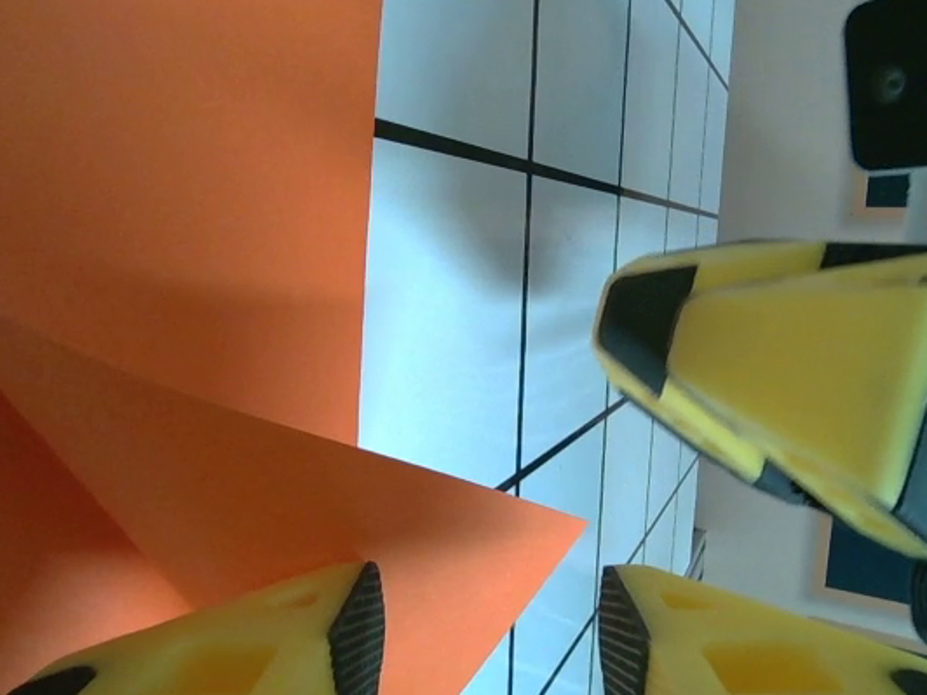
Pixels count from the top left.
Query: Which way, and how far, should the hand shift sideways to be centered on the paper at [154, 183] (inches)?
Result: Left 1.9 in.
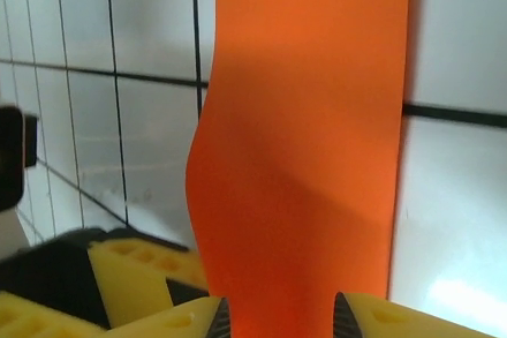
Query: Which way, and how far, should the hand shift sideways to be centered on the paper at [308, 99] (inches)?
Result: Right 0.4 in.
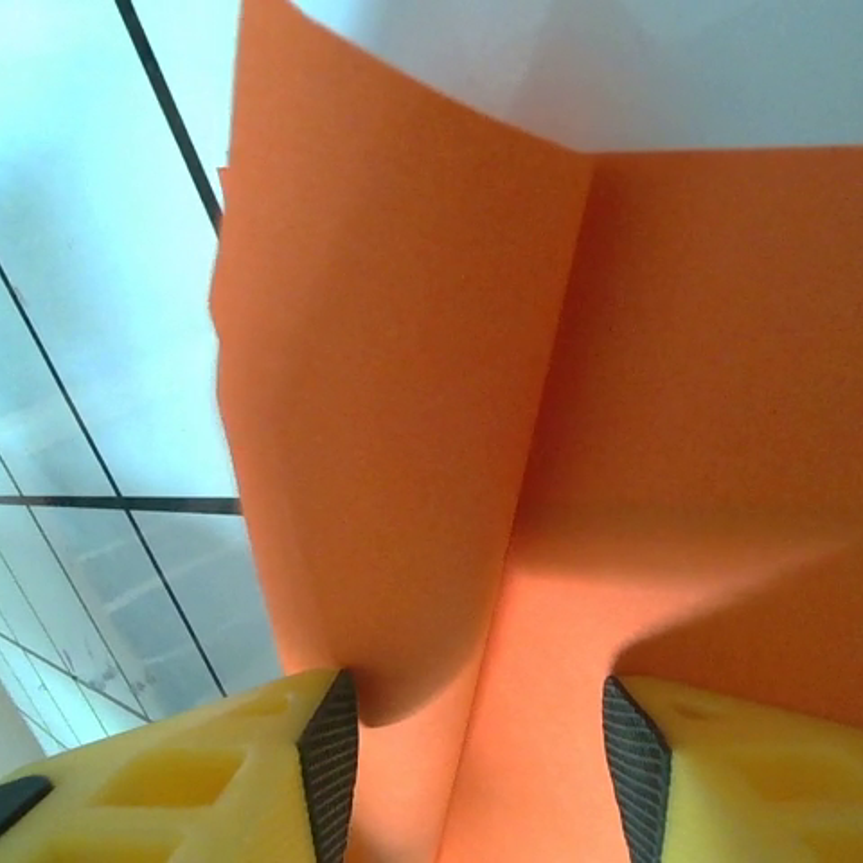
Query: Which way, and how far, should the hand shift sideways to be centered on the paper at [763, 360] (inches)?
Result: Right 0.9 in.
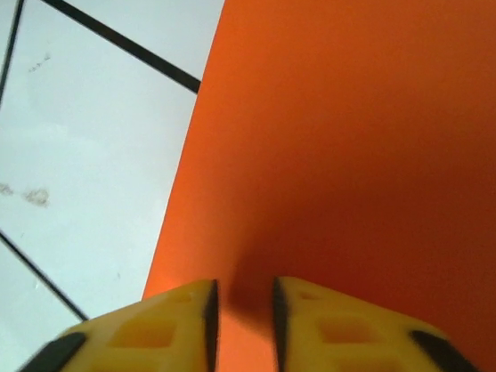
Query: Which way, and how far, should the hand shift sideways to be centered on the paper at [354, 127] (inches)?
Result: Right 1.0 in.
